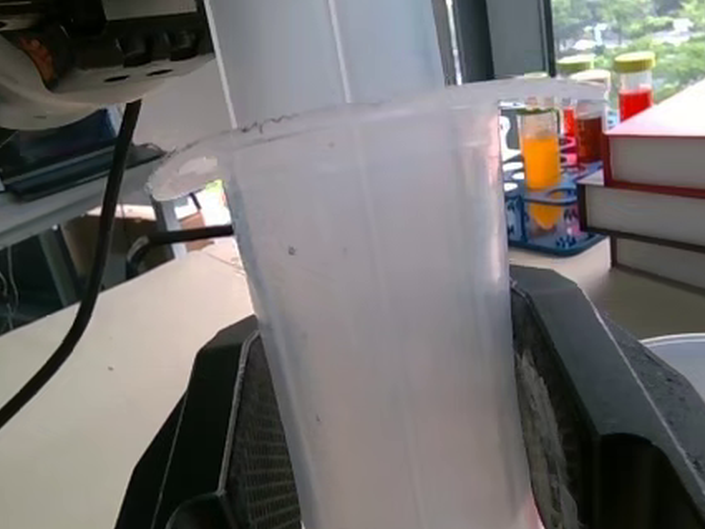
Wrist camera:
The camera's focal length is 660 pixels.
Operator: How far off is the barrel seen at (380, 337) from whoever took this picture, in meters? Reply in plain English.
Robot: The camera sees the barrel seen at (380, 337) at a depth of 0.076 m.
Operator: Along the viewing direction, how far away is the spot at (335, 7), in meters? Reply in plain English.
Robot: The estimated depth of the spot at (335, 7) from the camera is 0.074 m.
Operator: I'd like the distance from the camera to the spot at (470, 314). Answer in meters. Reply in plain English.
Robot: The spot at (470, 314) appears at a camera distance of 0.077 m.
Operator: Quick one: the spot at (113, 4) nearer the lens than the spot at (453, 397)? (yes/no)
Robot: no
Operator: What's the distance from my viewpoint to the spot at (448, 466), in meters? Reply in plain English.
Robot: The distance from the camera to the spot at (448, 466) comes out to 0.081 m.
